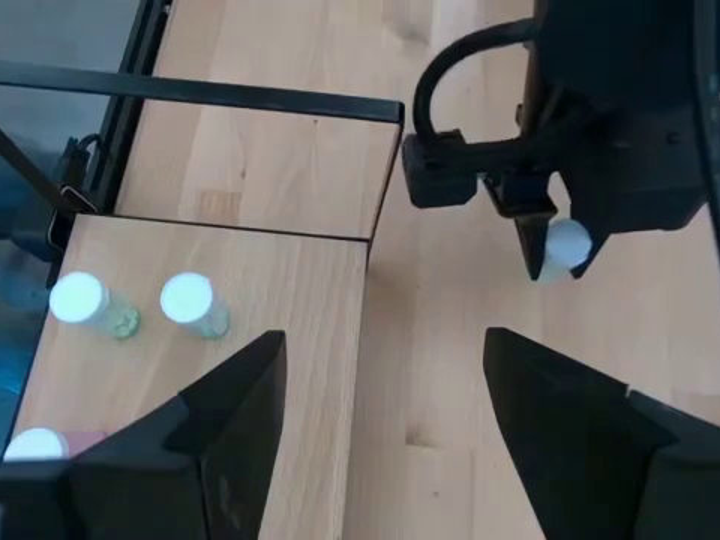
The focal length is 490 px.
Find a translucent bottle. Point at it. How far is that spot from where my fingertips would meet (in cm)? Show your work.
Where the fingertips would meet: pixel (390, 351), depth: about 10.9 cm
Translucent bottle: pixel (86, 305), depth: about 24.4 cm
Forward = object depth - fingertip depth = 24.4 - 10.9 = 13.5 cm
Right of the fingertips: about -14.1 cm
Down from the fingertips: about 0.0 cm
Distance = sqrt(forward^2 + right^2 + down^2) = sqrt(13.5^2 + (-14.1)^2 + 0.0^2) = 19.5 cm
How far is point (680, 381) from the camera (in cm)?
34.9
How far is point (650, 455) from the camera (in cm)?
5.9
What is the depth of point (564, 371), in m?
0.085
